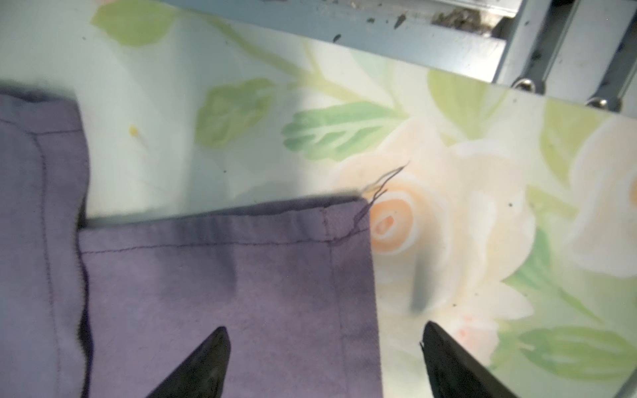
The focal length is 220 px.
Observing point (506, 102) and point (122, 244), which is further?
point (122, 244)

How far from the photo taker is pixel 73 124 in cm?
11.3

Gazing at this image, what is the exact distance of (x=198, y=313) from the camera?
0.125 m

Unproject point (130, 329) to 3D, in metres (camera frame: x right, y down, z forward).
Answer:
(-0.116, 0.069, 0.134)

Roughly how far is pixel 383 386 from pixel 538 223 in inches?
4.02

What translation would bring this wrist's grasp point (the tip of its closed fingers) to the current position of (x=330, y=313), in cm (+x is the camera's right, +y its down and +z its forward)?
(0.5, -0.1, 1.7)

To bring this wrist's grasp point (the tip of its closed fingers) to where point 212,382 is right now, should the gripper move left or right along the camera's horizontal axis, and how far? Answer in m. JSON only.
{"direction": "left", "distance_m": 0.038}

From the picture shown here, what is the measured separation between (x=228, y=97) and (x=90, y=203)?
3.85 inches

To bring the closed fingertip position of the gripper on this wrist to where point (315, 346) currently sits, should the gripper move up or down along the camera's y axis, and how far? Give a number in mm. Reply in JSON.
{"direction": "down", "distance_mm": 18}

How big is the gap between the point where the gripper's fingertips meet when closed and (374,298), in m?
0.030

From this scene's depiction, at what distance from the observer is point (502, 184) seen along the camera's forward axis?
90mm

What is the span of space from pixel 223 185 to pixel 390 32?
0.102m

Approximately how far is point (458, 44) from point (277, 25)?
8.2 cm

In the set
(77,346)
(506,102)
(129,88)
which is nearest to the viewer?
(506,102)

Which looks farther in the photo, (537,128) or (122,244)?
(122,244)

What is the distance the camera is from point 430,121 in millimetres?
90

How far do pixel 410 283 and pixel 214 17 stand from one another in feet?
0.455

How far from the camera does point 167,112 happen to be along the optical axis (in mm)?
106

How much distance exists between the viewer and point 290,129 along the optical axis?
99 mm

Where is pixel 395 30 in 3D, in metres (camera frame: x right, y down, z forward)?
(0.032, -0.074, 0.100)

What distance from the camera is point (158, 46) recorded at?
0.328 ft

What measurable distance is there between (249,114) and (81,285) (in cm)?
13.6

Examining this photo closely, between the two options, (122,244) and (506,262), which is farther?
(122,244)

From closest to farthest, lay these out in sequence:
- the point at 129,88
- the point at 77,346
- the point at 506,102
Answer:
the point at 506,102 < the point at 129,88 < the point at 77,346

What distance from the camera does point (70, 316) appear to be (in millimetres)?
133

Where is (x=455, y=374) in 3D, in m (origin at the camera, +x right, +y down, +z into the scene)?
(0.042, 0.050, 0.071)

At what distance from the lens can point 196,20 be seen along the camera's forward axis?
9.6cm
